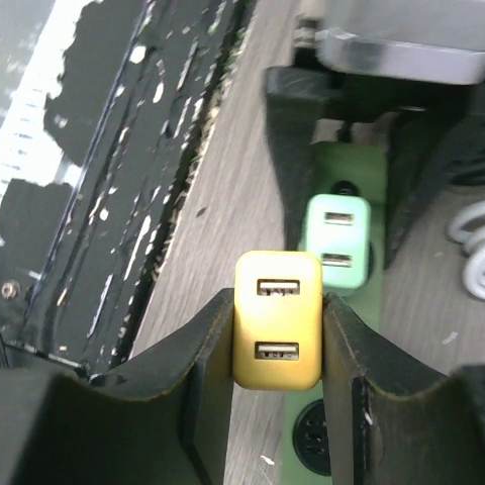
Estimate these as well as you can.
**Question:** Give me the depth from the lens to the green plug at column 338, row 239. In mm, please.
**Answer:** 185 mm

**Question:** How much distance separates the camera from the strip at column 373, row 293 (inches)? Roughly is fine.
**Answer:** 9 in

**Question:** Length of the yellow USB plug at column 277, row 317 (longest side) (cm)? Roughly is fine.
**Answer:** 4 cm

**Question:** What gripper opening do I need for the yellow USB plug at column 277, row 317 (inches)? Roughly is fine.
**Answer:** 1 in

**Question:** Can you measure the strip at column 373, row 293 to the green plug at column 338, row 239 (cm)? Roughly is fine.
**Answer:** 6 cm

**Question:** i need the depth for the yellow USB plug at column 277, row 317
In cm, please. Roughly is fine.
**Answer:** 12 cm

